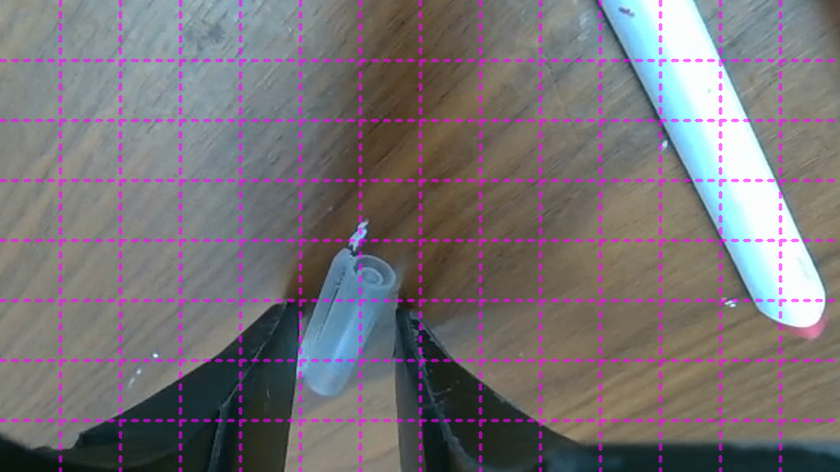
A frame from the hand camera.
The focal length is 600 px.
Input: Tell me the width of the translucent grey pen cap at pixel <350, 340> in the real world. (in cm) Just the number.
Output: 1.5
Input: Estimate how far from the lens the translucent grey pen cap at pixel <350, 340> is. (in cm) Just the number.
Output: 14.5
